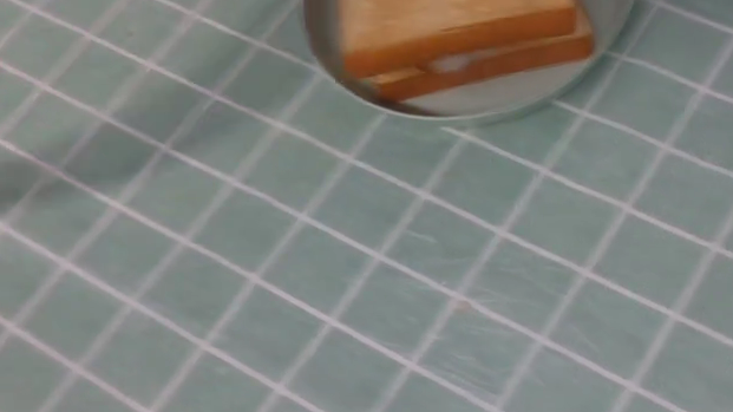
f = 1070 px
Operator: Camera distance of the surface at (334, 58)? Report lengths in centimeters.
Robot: 59.3
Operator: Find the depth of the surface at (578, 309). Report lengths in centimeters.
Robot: 49.2
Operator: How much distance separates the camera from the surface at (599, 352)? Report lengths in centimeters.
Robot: 47.8
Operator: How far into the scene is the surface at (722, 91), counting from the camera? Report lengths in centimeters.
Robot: 53.1
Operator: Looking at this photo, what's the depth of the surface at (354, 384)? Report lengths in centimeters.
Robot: 50.4
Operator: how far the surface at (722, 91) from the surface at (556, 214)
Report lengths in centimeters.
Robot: 10.9
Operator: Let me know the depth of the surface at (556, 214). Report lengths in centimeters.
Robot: 52.1
